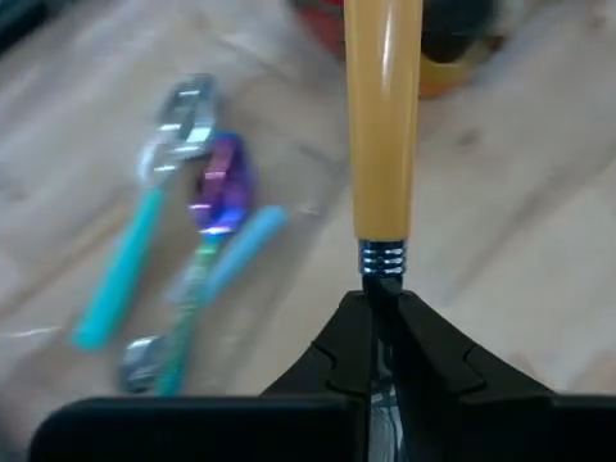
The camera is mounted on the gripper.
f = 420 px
So how far away from us is the spot at 385,312 in this picture? I need it in centimeters. Leave out the unit.

9.6

Looking at this photo, what's the depth of the wooden-handled utensil at 383,116? I need it in centimeters. Leave out the unit.

8.8

Depth ordering question: the spot at 587,333 in front of the spot at 306,419 relative to the camera? (Y/N)

N

Find the distance between the spot at 149,163 and the camera. I need it in centimeters. Leave out the unit.

30.7

The spot at 386,326 is how far from the camera? I need it in centimeters. Leave out the unit.

9.5

Length of the straight line joining the spot at 385,312 and the wooden-handled utensil at 383,116? I need it in centimeters. Leave out the unit.

4.4

Estimate the camera's range to the spot at 593,113. I need it in centimeters. Leave out the unit.

30.3

